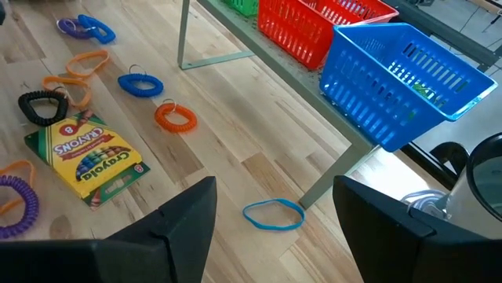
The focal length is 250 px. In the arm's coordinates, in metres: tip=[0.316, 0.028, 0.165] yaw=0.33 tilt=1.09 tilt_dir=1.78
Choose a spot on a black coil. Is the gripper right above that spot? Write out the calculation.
Black coil: pixel (39, 94)
Spot straight below the gripper: (221, 281)
Gap right in the picture ≈ -0.251 m
Gap up in the picture ≈ 0.190 m
Picture right, in the arm's axes = (cos(yaw), sin(yaw)) = (cos(0.33), sin(0.33)) = (0.946, 0.324)
Picture up, in the arm's axes = (-sin(yaw), cos(yaw)) = (-0.324, 0.946)
Move = gap right × picture right + gap up × picture up = -0.251 × (0.946, 0.324) + 0.190 × (-0.324, 0.946) = (-0.299, 0.098) m
New position = tip + move = (0.316, 0.028) + (-0.299, 0.098) = (0.017, 0.126) m
Length of the move = √((-0.299)² + 0.098²) = 0.315 m
Lined up (within 0.02 m)? 0.315 ≥ 0.02, so no
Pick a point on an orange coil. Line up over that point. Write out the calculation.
Orange coil: pixel (168, 108)
Spot straight below the gripper: (221, 281)
Gap right in the picture ≈ -0.098 m
Gap up in the picture ≈ 0.213 m
Picture right, in the arm's axes = (cos(yaw), sin(yaw)) = (cos(0.33), sin(0.33)) = (0.946, 0.324)
Picture up, in the arm's axes = (-sin(yaw), cos(yaw)) = (-0.324, 0.946)
Move = gap right × picture right + gap up × picture up = -0.098 × (0.946, 0.324) + 0.213 × (-0.324, 0.946) = (-0.162, 0.170) m
New position = tip + move = (0.316, 0.028) + (-0.162, 0.170) = (0.154, 0.198) m
Length of the move = √((-0.162)² + 0.170²) = 0.235 m
Already lined up (within 0.02 m)? 0.235 ≥ 0.02, so no
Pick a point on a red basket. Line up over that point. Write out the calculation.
Red basket: pixel (296, 22)
Spot straight below the gripper: (221, 281)
Gap right in the picture ≈ 0.034 m
Gap up in the picture ≈ 0.200 m
Picture right, in the arm's axes = (cos(yaw), sin(yaw)) = (cos(0.33), sin(0.33)) = (0.946, 0.324)
Picture up, in the arm's axes = (-sin(yaw), cos(yaw)) = (-0.324, 0.946)
Move = gap right × picture right + gap up × picture up = 0.034 × (0.946, 0.324) + 0.200 × (-0.324, 0.946) = (-0.033, 0.200) m
New position = tip + move = (0.316, 0.028) + (-0.033, 0.200) = (0.283, 0.228) m
Length of the move = √((-0.033)² + 0.200²) = 0.203 m
Already lined up (within 0.02 m)? 0.203 ≥ 0.02, so no
